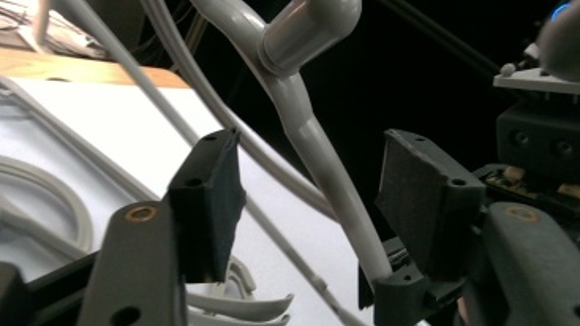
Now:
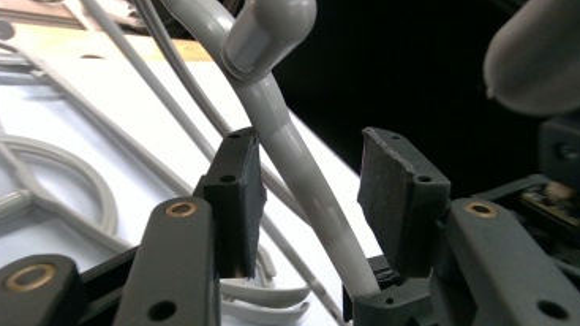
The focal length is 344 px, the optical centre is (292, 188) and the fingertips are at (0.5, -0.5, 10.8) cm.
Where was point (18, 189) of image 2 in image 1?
out of view
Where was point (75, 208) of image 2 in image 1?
[47, 224]
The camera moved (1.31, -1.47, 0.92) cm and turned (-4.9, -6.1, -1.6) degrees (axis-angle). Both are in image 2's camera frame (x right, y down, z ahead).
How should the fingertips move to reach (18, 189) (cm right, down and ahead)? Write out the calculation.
Match in image 1: out of view, so can't triangulate
Estimated depth ≈ 25.5 cm
Right of the camera ≈ -20.6 cm
Down from the camera ≈ 0.0 cm
Offset = (right, down, depth) − fingertips = (-20.6, 0.0, 25.5) − (0.5, -0.5, 10.8) = (-21.1, 0.5, 14.7) cm
Between the fingers? no
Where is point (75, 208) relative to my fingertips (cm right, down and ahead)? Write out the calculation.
Match in image 1: (47, 224)
Lens distortion: small
With the camera's turn undone = (47, 224) rotated by (4.9, 6.1, 1.6) degrees = (99, 187)
Disparity in x = 99 − 75 = 24 px
Pixels from centre = 99 − 292 = -193 px
Depth = (focal length × move right − pixels from centre × move ahead) / disparity = (344 × 1.31 − (-193) × 0.92) / 24 = (450.64 − (-177.56)) / 24 = 628.2 / 24 = 26.2 cm
Right of the camera ≈ -16.7 cm
Down from the camera ≈ 1.5 cm
Offset = (right, down, depth) − fingertips = (-16.7, 1.5, 26.2) − (0.5, -0.5, 10.8) = (-17.2, 2.0, 15.4) cm
Between the fingers? no
